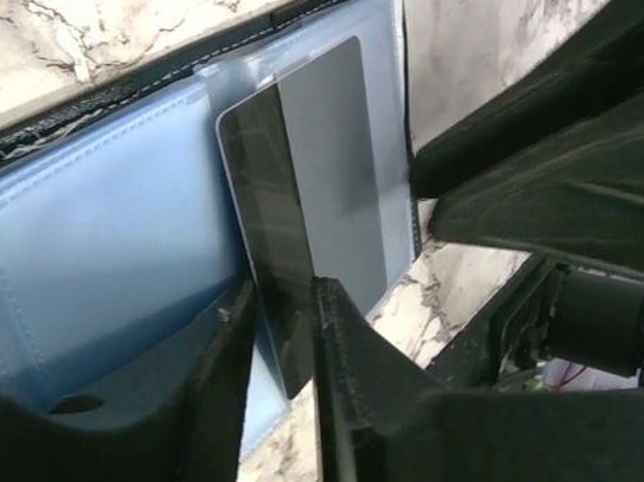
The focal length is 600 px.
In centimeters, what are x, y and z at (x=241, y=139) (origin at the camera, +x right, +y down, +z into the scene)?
(-1.7, -2.2, 12.9)

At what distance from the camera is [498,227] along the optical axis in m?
0.162

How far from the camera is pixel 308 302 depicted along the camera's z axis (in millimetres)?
163

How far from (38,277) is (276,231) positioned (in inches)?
2.36

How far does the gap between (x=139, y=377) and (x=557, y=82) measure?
133mm

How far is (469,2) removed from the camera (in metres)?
0.238

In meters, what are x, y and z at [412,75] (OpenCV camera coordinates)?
(0.032, -0.058, 0.210)

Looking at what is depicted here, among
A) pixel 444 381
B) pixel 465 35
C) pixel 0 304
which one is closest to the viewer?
pixel 0 304

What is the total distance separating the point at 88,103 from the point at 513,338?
1.016 ft

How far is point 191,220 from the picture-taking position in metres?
0.125

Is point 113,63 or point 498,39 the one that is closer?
point 113,63

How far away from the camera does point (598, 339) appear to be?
0.384m

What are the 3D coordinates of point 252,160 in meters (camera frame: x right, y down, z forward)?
(-0.016, -0.018, 0.134)

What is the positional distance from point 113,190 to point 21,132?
0.060 feet

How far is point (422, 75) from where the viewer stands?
0.707 ft

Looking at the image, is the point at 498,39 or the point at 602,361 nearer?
the point at 498,39

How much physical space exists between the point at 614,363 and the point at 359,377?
351mm

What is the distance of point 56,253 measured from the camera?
3.97 inches

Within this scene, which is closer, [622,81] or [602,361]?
[622,81]

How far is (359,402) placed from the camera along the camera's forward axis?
0.241 ft

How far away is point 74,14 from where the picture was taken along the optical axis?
4.04 inches

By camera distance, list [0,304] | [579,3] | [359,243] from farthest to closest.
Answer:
[579,3] > [359,243] > [0,304]

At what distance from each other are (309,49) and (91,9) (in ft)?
0.178
